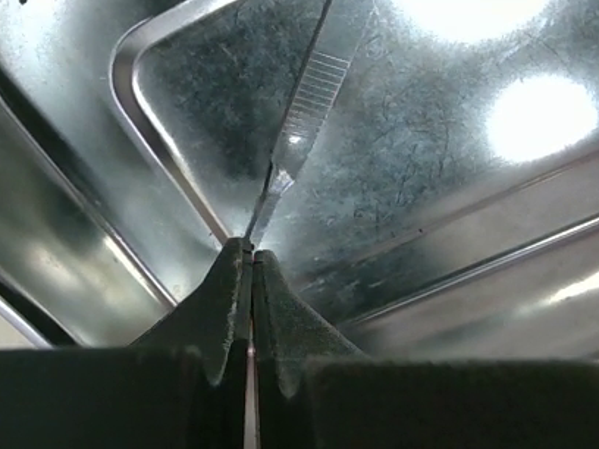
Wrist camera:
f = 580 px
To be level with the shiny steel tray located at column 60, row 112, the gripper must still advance 2.3 cm.
